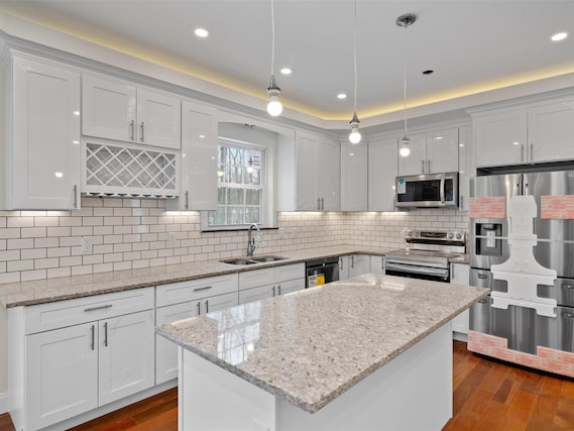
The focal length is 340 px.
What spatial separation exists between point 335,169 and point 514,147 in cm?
221

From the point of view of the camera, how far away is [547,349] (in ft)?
10.00

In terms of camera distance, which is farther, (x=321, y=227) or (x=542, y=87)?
(x=321, y=227)

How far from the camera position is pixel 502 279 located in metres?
3.28

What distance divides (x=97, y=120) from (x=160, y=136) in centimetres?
50

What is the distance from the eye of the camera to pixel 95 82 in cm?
266

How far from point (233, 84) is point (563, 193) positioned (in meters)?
3.29

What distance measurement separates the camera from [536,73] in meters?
3.16

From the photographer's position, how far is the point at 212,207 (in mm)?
3436

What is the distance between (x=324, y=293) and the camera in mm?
2182

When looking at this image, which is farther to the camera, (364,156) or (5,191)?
(364,156)

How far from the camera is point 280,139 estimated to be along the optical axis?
177 inches

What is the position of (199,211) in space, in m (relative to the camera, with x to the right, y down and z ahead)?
(-0.92, -0.04, 3.62)

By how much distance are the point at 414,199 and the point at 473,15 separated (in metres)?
2.39

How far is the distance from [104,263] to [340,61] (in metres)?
2.69

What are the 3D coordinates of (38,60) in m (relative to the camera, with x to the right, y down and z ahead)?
(-1.72, -1.08, 2.42)

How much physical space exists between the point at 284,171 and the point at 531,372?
3373 mm

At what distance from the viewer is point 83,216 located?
284 cm

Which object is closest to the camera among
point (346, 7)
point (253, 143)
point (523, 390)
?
point (346, 7)

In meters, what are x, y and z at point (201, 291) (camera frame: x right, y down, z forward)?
(-0.73, 0.65, 2.94)

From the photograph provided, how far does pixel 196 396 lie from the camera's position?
59.8 inches

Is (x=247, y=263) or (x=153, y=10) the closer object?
(x=153, y=10)

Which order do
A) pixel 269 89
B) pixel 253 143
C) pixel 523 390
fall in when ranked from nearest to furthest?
1. pixel 269 89
2. pixel 523 390
3. pixel 253 143
